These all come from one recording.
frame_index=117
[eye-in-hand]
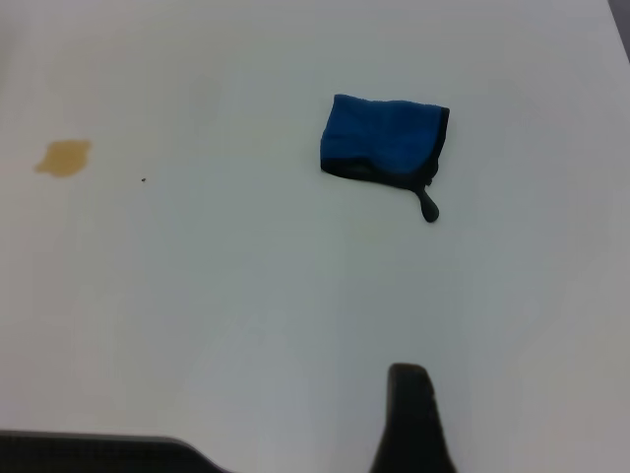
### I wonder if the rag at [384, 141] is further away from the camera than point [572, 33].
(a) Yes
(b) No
b

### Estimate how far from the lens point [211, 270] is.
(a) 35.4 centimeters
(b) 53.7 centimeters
b

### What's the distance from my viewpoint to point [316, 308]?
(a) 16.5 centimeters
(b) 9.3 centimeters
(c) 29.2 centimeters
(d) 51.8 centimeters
d

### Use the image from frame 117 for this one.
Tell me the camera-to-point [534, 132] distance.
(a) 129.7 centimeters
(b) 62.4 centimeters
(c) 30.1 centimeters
b

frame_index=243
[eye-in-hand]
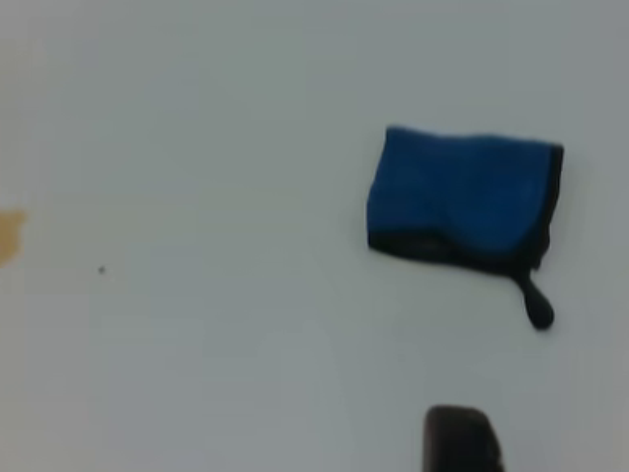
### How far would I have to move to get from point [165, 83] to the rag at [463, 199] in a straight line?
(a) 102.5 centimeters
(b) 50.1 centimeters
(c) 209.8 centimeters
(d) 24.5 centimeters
d

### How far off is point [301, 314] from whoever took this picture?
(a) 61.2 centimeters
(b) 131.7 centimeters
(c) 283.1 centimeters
a

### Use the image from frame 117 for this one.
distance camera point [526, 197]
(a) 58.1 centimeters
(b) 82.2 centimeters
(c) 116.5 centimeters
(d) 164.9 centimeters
a

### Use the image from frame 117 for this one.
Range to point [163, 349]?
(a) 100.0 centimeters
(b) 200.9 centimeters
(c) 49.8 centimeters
c

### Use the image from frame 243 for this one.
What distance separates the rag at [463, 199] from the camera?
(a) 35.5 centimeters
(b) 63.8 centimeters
b

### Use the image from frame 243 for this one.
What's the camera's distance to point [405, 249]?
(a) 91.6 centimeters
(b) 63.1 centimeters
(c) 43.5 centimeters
b

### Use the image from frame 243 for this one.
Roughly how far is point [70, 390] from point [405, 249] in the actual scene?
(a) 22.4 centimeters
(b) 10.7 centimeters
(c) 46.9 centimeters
a

